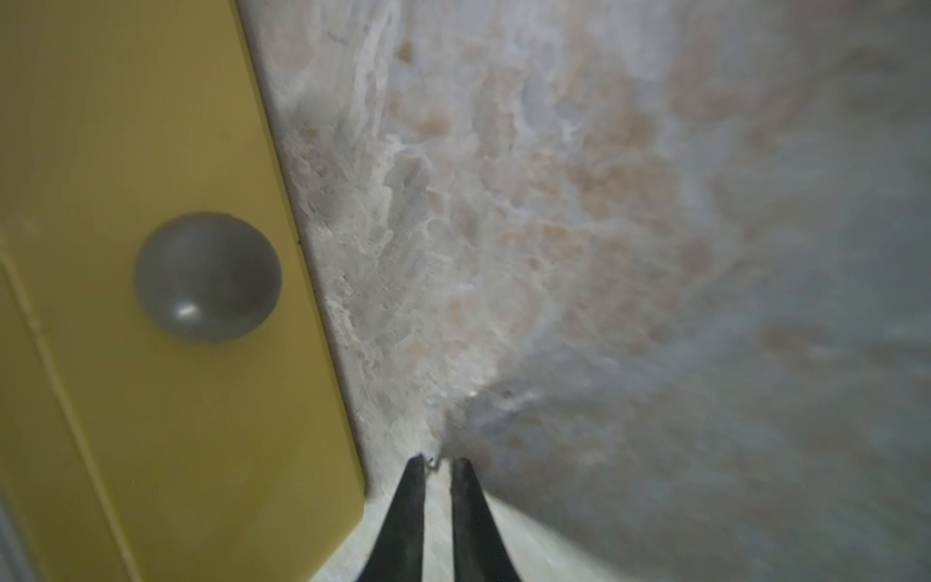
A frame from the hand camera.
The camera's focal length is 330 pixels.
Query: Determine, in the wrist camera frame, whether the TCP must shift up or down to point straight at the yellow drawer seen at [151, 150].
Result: up
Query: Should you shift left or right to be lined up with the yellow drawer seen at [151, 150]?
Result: left
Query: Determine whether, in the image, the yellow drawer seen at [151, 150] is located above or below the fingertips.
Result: above
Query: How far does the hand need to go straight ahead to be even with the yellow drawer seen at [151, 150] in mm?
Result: around 25 millimetres
